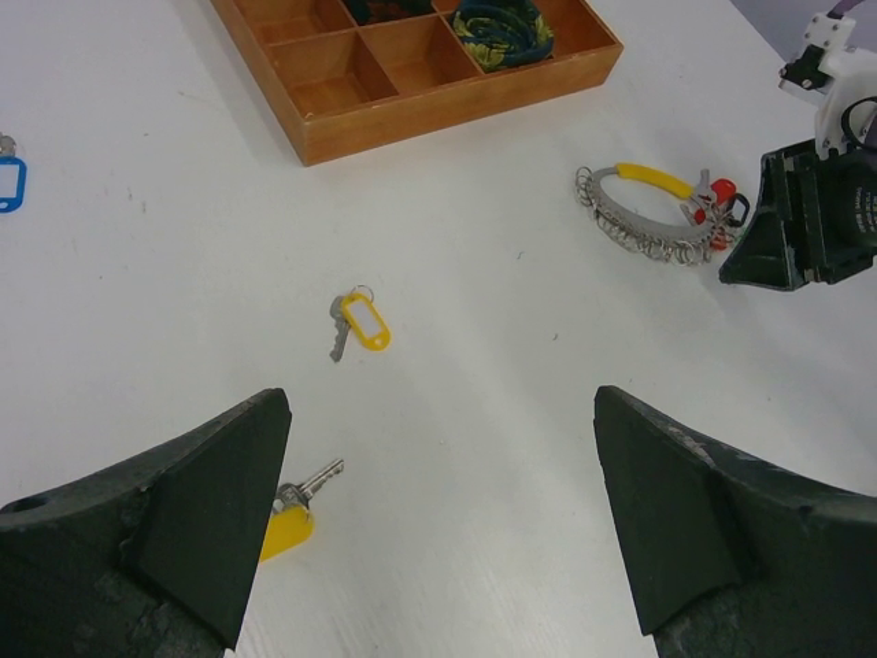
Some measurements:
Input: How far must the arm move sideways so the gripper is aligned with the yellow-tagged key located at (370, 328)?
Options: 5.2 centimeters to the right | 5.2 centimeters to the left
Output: 5.2 centimeters to the left
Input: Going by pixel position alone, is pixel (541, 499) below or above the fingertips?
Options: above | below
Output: below
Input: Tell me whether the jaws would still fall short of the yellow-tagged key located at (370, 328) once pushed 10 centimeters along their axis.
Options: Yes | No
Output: Yes
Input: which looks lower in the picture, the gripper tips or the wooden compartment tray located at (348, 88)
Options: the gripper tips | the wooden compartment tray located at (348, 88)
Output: the gripper tips
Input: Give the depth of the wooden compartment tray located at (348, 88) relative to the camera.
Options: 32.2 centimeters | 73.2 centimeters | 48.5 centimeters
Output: 48.5 centimeters
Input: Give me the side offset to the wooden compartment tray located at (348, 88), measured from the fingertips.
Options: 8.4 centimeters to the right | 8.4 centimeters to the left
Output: 8.4 centimeters to the left
